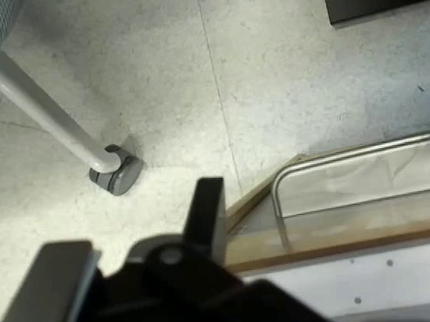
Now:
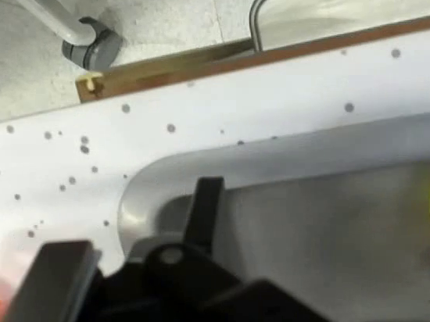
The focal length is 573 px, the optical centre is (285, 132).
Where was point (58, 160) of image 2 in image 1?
out of view
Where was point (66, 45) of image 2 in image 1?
[92, 172]
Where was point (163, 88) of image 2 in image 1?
hidden
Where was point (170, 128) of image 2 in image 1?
hidden
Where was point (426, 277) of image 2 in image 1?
out of view
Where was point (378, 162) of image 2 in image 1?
out of view
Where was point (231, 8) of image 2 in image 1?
[242, 136]
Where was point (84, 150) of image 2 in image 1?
out of view
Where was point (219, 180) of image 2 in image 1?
on the gripper
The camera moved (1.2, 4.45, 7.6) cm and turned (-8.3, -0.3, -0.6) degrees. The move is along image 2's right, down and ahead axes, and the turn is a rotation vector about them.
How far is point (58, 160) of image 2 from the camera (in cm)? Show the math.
In image 1: out of view, so can't triangulate
Depth ≈ 20.7 cm
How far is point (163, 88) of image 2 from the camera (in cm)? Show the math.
In image 1: hidden, so can't triangulate
Depth ≈ 19.8 cm
